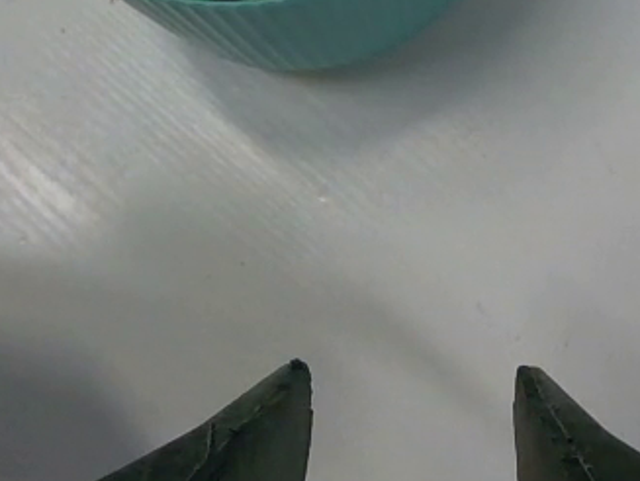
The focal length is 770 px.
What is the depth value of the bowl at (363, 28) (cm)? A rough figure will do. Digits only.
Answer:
23
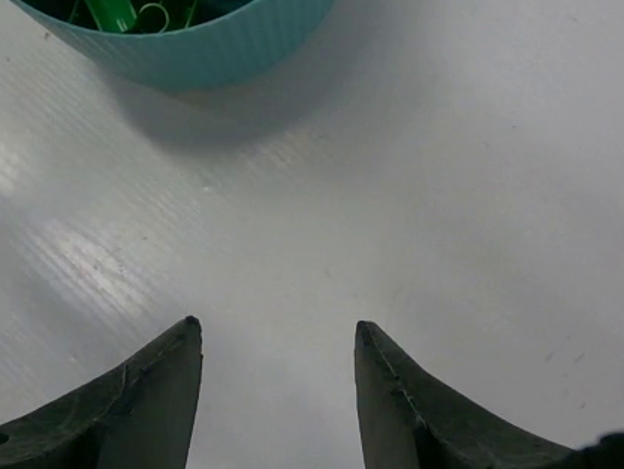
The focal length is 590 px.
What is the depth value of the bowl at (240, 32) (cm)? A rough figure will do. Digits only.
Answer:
20
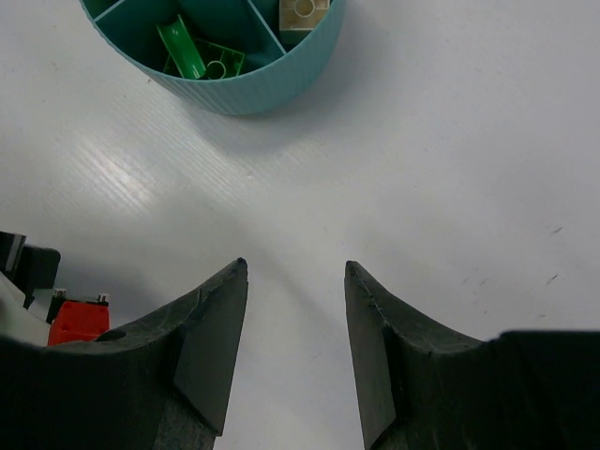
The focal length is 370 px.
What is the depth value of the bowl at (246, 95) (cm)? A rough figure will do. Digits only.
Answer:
21
